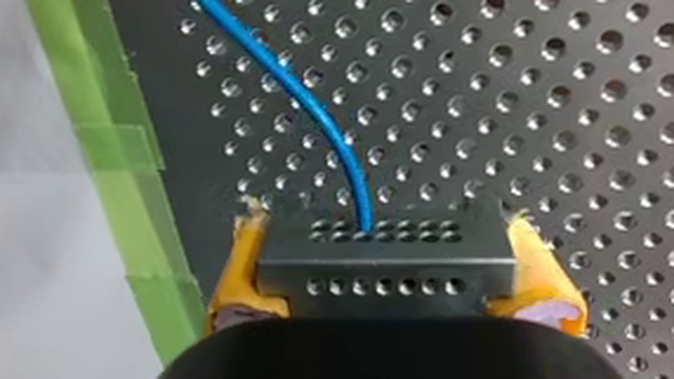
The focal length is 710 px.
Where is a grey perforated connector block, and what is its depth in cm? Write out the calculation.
Location: (415, 269)
Edge pixels: (260, 260), (512, 257)
Span in pixels = sqrt((512 - 260)**2 + (260 - 257)**2) = 252 px
True span ~ 3.9 cm
Distance from the camera = focal length * true span / span in pixels = 710 * 3.9 / 252 = 11.0 cm
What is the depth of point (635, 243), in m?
0.304
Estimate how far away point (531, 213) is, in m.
0.309
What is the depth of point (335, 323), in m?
0.085
